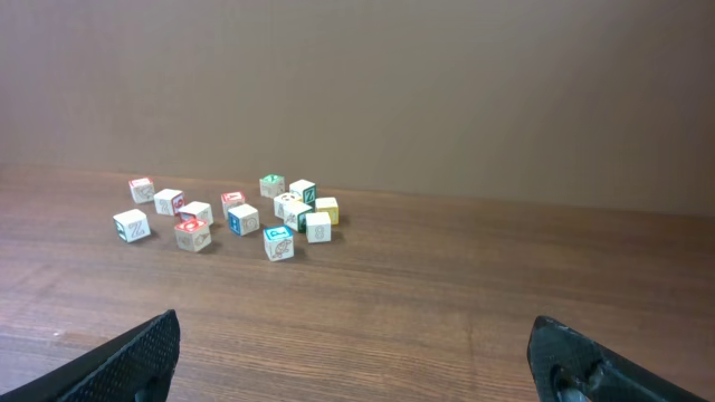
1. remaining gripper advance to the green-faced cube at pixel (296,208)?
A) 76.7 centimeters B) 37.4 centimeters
B
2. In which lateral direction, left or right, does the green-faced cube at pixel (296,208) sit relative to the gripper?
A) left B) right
A
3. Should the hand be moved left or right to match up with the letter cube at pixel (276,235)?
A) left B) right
A
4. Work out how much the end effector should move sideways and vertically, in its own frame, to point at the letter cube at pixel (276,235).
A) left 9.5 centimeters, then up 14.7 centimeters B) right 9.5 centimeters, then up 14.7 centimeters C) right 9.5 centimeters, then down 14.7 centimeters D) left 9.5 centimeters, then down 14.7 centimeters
D
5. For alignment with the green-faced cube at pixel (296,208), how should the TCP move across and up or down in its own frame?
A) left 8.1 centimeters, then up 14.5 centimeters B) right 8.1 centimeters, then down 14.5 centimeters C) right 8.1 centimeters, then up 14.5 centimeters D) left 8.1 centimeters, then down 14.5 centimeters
D
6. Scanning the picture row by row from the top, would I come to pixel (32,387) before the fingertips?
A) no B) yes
A
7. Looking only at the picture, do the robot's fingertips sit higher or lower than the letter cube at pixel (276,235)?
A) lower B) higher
A
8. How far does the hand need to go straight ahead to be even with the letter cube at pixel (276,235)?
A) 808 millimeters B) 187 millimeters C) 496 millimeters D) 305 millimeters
D
